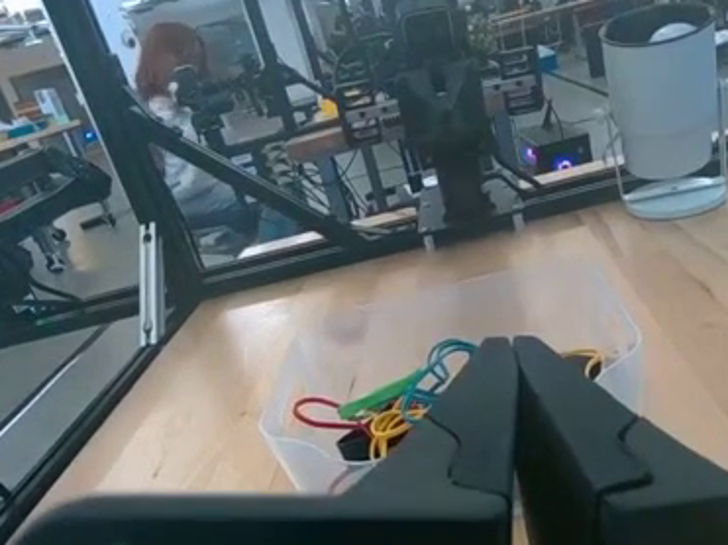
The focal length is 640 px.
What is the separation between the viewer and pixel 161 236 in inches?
31.63

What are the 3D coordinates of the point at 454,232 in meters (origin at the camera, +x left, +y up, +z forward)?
(-0.109, 0.048, 0.756)

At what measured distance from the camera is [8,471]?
537 millimetres

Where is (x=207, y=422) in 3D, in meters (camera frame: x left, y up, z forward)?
(0.123, -0.119, 0.524)

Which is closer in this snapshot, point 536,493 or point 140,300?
point 536,493

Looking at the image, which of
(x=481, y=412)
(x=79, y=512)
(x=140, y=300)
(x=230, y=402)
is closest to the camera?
(x=79, y=512)

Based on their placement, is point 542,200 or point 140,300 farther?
point 140,300

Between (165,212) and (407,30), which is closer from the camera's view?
(407,30)

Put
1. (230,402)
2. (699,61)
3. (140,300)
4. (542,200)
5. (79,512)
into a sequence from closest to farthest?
1. (79,512)
2. (230,402)
3. (699,61)
4. (542,200)
5. (140,300)

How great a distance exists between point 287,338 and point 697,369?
38.6 cm

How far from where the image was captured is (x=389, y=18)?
0.593m

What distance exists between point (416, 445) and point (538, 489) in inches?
0.91

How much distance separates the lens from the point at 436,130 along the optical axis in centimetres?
54.7

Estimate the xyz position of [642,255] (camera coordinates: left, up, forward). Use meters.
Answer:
(-0.264, 0.016, 0.575)

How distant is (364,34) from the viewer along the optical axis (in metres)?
0.587

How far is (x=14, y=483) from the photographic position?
518 mm

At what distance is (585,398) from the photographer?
0.079 m

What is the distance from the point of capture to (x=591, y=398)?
7.9cm

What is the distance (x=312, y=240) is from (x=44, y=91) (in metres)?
3.571

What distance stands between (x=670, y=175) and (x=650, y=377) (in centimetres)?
32.5

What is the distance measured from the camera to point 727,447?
31.8 centimetres

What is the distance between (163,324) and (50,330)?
0.201 m

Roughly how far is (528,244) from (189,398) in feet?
1.249
